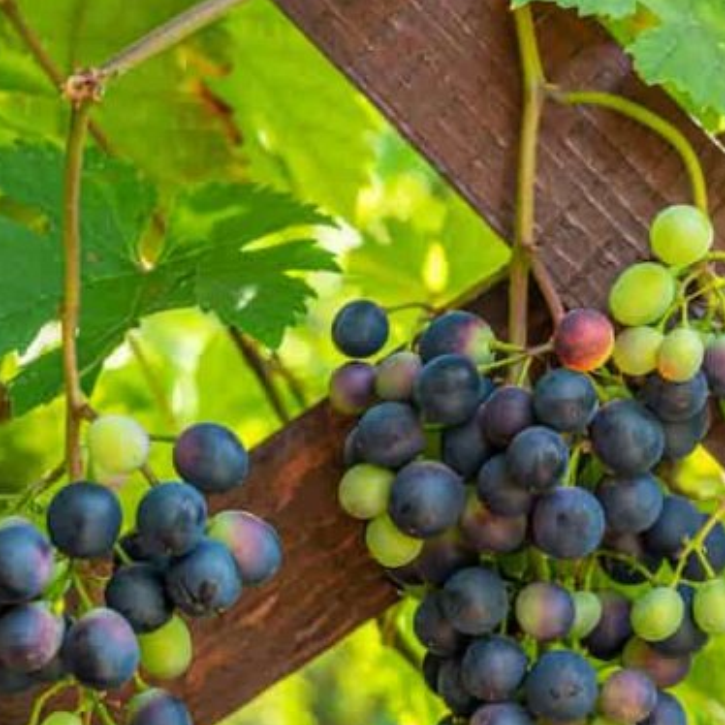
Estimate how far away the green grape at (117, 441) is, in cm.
80.7
